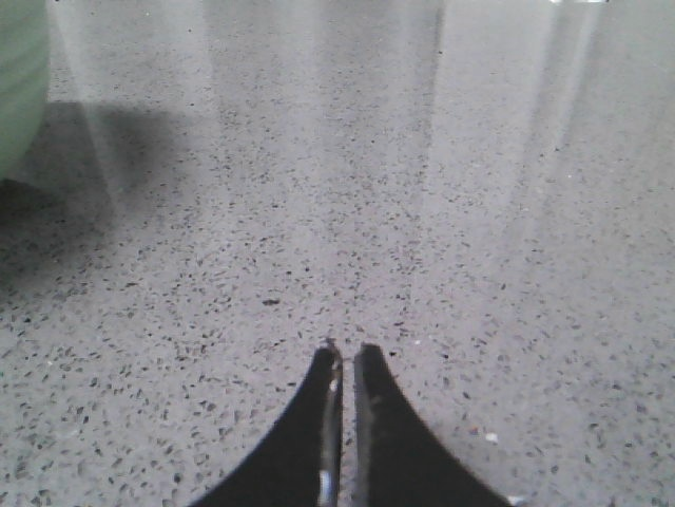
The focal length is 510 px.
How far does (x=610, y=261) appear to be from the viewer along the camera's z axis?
21.5cm

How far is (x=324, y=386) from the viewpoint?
0.308 ft

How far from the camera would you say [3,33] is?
0.18 metres

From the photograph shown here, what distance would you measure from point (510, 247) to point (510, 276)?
0.02 metres

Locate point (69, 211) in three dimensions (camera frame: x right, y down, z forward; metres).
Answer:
(-0.125, -0.014, 0.240)

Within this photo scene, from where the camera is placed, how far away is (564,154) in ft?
0.96

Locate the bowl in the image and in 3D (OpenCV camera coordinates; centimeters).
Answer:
(20, 85), at (-12.0, -5.9, 19.5)

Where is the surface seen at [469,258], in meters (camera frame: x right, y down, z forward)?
(0.053, 0.007, 0.216)

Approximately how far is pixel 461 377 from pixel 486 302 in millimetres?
39

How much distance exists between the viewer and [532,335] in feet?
0.59

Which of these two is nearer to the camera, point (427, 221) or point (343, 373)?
point (343, 373)

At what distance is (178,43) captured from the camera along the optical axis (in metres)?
0.45

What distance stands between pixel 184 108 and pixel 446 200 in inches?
7.39

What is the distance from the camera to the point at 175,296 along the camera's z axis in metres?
0.20

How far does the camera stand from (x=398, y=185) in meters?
0.26

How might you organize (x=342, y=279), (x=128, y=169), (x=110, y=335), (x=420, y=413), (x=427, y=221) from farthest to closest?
(x=128, y=169) → (x=427, y=221) → (x=342, y=279) → (x=110, y=335) → (x=420, y=413)

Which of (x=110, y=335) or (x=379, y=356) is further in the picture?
(x=110, y=335)

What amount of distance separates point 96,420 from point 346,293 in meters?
0.09
